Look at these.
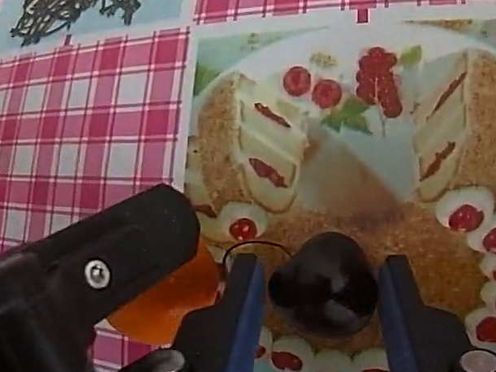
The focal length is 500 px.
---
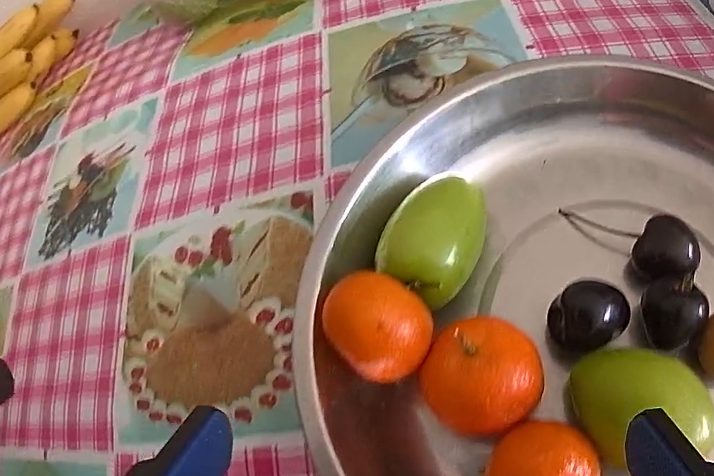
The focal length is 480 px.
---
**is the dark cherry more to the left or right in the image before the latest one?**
right

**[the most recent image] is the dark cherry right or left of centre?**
right

